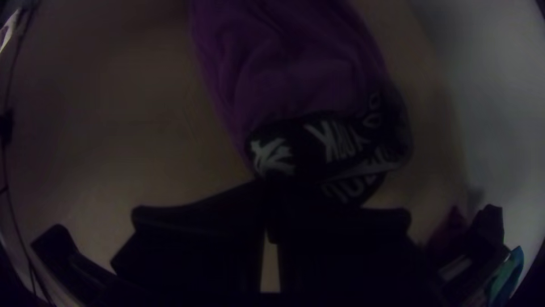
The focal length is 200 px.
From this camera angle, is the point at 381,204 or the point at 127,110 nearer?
the point at 127,110

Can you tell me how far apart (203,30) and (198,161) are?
9.8 centimetres

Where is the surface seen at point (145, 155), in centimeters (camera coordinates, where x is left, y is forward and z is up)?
(9.5, 12.2, -1.9)

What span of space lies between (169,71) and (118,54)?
6.0 cm

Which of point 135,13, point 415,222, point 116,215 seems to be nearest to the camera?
point 116,215

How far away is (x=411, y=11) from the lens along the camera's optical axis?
0.963 feet

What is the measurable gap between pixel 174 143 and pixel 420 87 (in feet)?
1.082

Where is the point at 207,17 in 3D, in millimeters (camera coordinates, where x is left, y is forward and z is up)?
(53, 132, 91)

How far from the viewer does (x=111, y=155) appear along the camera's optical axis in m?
0.112

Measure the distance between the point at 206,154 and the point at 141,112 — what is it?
6.3cm

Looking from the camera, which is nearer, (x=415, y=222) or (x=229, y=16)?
(x=229, y=16)

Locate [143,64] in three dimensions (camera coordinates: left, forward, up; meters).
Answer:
(0.109, 0.131, 0.055)

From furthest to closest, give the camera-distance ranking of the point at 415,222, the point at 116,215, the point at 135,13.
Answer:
the point at 415,222 → the point at 135,13 → the point at 116,215

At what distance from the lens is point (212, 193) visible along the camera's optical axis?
0.432 feet

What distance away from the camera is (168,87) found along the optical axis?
0.442 ft

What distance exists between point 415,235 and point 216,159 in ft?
0.902

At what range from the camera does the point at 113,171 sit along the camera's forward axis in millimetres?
111

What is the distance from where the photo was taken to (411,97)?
22.0cm

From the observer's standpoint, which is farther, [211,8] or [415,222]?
[415,222]

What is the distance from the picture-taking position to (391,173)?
185 mm

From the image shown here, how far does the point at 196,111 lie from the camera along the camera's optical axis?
0.139m

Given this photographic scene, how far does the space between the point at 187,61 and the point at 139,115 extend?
2.31 inches

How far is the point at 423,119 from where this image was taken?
0.223 meters
